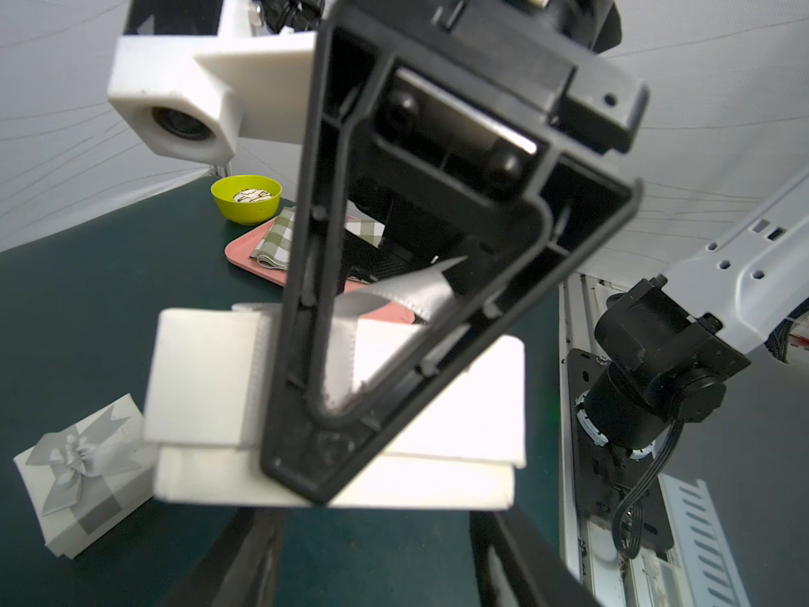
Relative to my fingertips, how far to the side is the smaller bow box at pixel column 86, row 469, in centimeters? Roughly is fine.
20 to the left
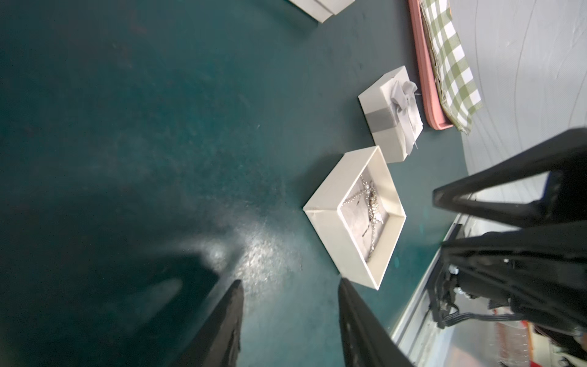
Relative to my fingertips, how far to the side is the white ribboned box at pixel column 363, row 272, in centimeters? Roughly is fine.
5 to the right
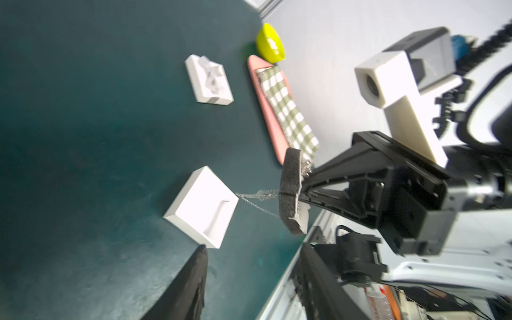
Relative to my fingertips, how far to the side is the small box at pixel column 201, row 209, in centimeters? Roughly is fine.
7 to the left
